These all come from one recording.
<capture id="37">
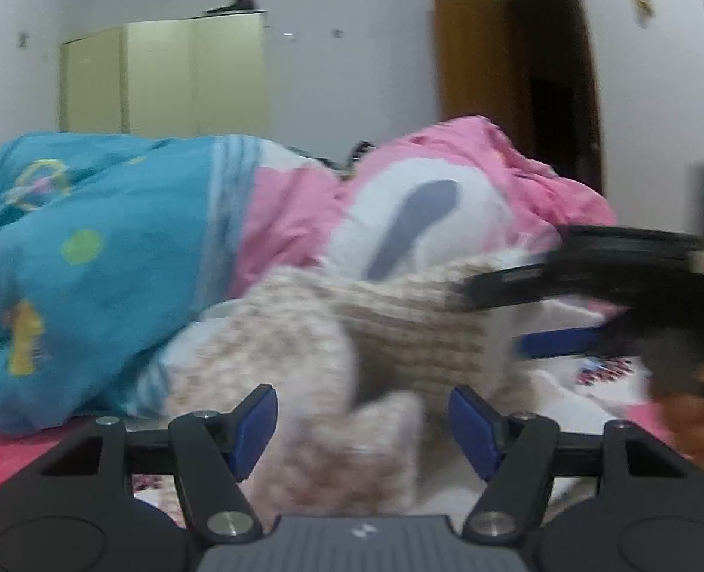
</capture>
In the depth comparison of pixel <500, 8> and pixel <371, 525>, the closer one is pixel <371, 525>.
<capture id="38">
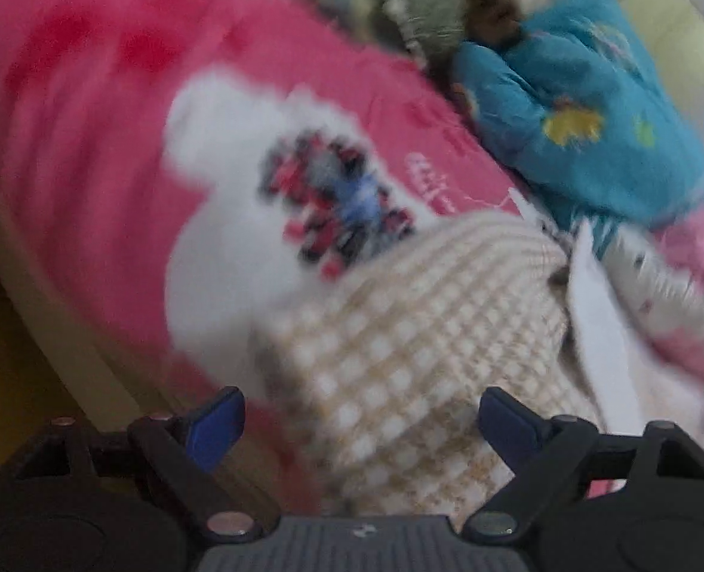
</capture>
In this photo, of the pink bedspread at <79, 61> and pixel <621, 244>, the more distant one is pixel <621, 244>.
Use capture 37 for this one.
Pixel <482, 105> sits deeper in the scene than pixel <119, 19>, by 0.62 metres.
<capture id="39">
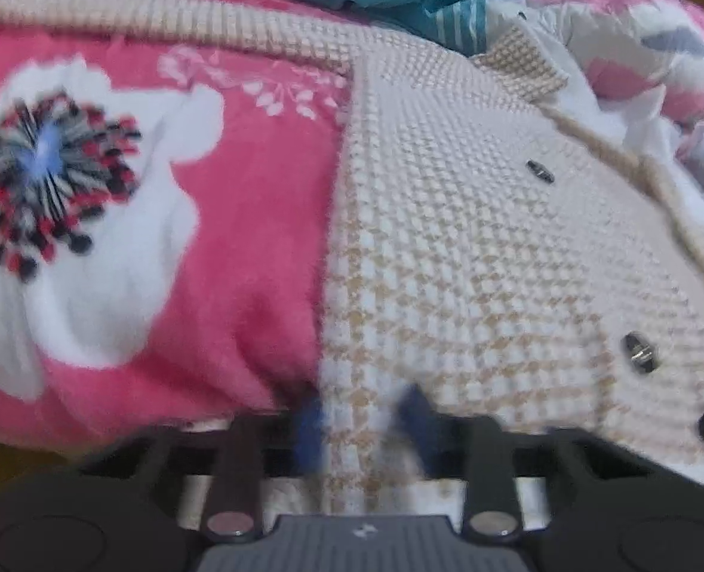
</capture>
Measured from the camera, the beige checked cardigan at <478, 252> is 0.23 metres away.
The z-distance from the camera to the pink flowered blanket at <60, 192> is 0.17 metres.
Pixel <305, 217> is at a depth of 0.21 metres.
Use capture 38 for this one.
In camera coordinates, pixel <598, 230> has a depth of 0.64 metres.
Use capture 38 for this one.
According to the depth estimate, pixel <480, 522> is 0.06 metres from the camera.
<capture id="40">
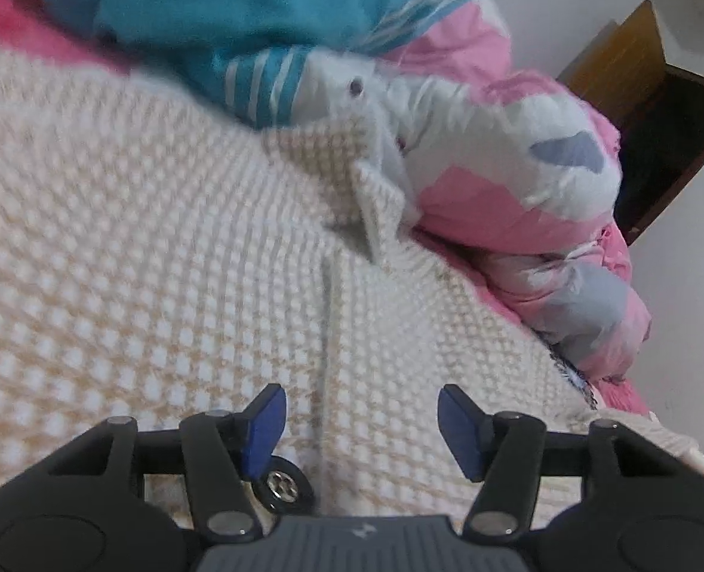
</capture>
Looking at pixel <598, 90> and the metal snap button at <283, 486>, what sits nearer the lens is the metal snap button at <283, 486>.
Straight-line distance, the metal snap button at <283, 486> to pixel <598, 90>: 2.83 metres.
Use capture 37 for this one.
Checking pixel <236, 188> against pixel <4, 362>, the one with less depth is pixel <4, 362>.
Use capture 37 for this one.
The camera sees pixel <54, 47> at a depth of 1.64 metres.
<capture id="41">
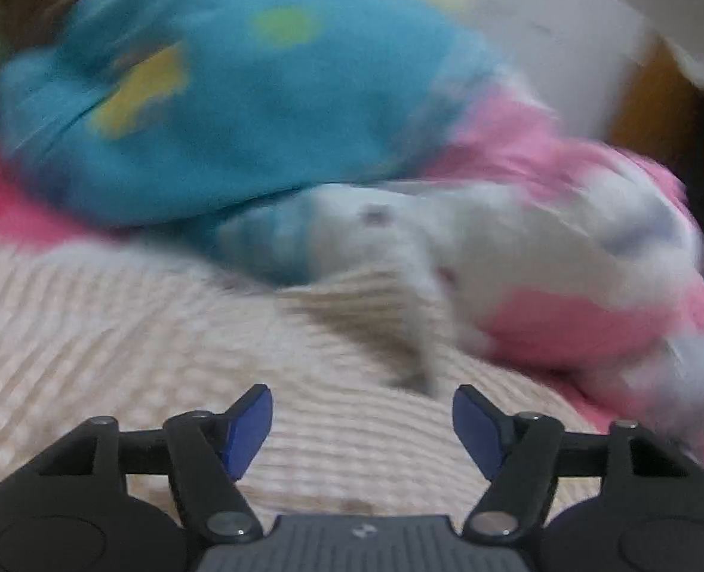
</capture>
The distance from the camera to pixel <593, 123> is 2.24 metres.
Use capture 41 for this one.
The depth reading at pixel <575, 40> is 2.04 metres.
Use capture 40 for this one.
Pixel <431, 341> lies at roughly 0.33 metres from the camera.
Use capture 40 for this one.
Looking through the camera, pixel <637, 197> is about 2.18 metres away.
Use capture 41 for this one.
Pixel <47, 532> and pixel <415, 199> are 0.35 metres apart.
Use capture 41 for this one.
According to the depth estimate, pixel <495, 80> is 0.51 metres from the camera.
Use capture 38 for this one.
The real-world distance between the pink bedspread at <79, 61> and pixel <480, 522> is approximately 0.26 metres.
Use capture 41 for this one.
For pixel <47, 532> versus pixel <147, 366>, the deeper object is pixel <147, 366>.
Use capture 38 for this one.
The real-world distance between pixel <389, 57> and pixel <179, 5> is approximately 0.41 metres.
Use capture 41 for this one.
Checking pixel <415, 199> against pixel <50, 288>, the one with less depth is pixel <50, 288>.
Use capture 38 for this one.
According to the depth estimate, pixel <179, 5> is 0.26 metres from the camera.
